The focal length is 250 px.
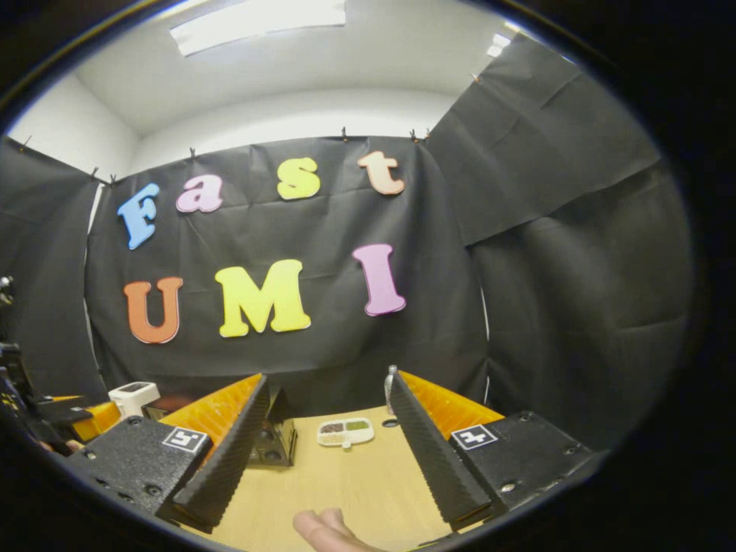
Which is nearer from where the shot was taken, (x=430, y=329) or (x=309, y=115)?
(x=430, y=329)

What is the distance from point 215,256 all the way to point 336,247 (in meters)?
0.48

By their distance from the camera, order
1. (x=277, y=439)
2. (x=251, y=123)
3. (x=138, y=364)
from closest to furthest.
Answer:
1. (x=277, y=439)
2. (x=138, y=364)
3. (x=251, y=123)

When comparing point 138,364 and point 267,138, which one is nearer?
point 138,364

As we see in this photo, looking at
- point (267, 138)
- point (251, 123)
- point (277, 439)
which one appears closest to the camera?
point (277, 439)

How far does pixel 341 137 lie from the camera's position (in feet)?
3.45

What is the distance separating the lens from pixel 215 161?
891 millimetres

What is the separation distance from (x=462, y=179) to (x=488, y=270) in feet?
1.49

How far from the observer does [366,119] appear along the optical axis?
1332 millimetres

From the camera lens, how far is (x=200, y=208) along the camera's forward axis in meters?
0.83

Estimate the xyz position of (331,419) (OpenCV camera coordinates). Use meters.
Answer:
(-0.098, 0.531, 0.673)

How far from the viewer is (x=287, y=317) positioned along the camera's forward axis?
0.84 meters

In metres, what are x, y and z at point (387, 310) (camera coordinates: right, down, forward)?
(0.075, 0.143, 0.909)

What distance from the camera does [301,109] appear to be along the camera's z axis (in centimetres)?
131.5

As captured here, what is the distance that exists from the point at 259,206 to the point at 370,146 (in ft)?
2.09

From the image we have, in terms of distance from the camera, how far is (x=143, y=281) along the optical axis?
70.2 cm

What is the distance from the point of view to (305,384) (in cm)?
79.6

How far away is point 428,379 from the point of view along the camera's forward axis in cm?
89.1

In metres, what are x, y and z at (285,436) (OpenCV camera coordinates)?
(-0.171, 0.424, 0.433)

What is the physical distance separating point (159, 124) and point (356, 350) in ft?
8.05

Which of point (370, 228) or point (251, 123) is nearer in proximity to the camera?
point (370, 228)

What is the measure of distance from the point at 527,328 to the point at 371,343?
1.928 feet

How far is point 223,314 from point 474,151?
4.103ft
